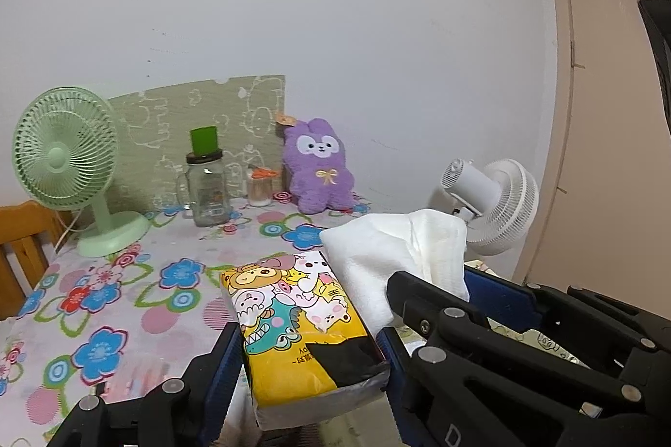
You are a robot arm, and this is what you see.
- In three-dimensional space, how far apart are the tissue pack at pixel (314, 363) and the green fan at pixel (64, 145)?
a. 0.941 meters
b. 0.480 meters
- b.
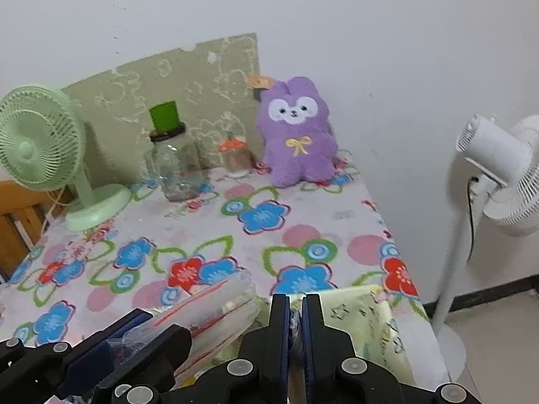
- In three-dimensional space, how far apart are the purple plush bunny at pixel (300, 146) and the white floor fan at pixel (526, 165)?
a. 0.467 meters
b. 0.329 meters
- a.
